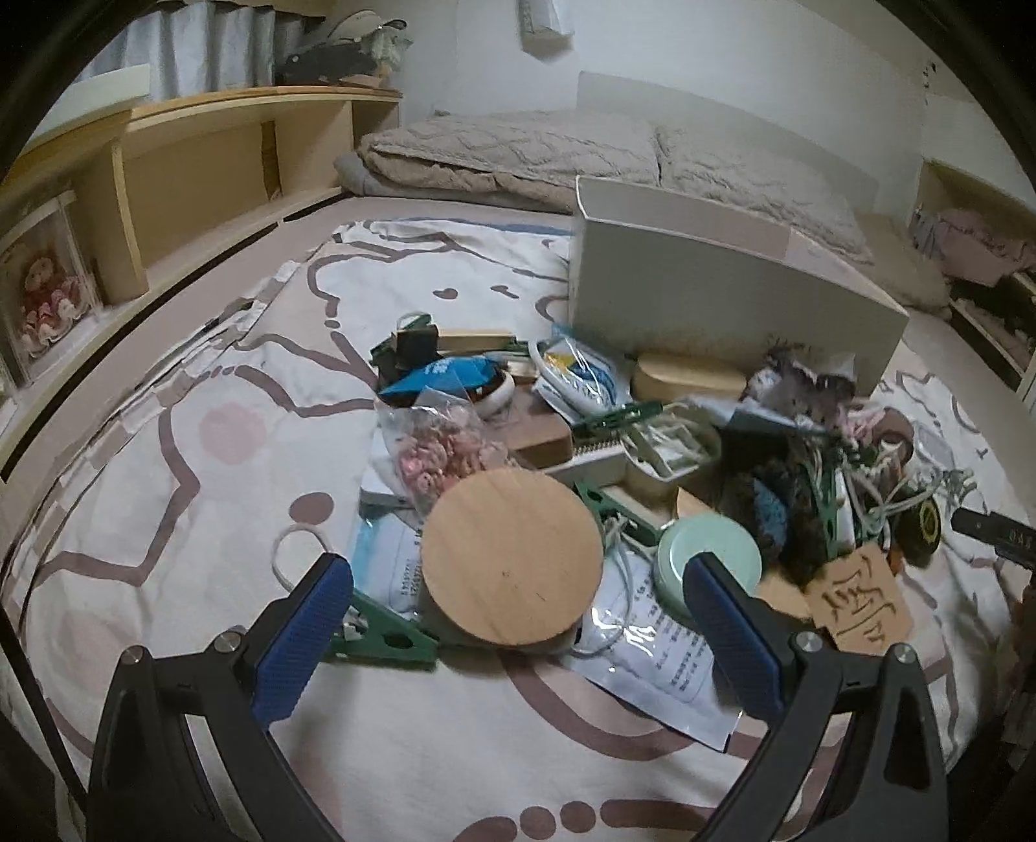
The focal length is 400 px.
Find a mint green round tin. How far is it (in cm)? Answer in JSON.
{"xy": [702, 534], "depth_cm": 15.6}
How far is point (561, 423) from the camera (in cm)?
19.5
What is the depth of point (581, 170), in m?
0.719
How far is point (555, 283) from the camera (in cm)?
41.4
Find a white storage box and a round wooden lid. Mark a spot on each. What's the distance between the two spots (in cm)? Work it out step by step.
White storage box: at (726, 285), depth ~ 22.5 cm
Round wooden lid: at (512, 557), depth ~ 13.4 cm
Offset across the image ~ 20.4 cm
Depth offset = 22.5 - 13.4 = 9.1 cm
Straight-line distance = sqrt(offset across the image**2 + depth offset**2) = sqrt(20.4**2 + 9.1**2) = 22.3 cm
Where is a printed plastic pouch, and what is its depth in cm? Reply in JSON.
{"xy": [654, 661], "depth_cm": 12.9}
